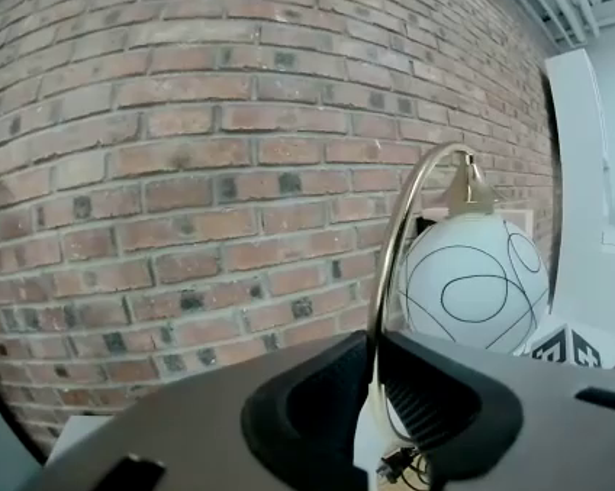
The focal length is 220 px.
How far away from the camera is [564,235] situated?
26.69 inches

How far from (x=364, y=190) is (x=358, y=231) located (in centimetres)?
8.4

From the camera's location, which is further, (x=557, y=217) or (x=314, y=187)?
(x=557, y=217)

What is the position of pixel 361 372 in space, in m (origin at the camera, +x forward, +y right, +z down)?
(0.097, 0.023, 0.063)

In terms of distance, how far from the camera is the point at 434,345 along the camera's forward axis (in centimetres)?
8.1

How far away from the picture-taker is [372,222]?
439 millimetres

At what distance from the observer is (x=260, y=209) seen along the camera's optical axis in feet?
1.244

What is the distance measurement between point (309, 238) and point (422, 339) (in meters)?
0.329

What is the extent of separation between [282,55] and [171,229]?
1.175ft

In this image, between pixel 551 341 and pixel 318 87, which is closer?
pixel 551 341

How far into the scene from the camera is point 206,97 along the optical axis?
0.321 metres

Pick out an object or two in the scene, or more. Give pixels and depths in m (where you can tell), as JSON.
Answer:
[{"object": "brass stem", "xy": [386, 281], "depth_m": 0.100}, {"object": "globe", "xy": [473, 284]}]

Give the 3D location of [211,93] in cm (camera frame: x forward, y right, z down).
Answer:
(32.1, -17.5, -24.6)

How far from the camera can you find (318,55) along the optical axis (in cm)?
34.7

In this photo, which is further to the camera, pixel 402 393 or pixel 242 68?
pixel 242 68

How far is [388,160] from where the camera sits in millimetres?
423

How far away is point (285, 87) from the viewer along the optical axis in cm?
34.8

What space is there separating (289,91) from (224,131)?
0.135 m
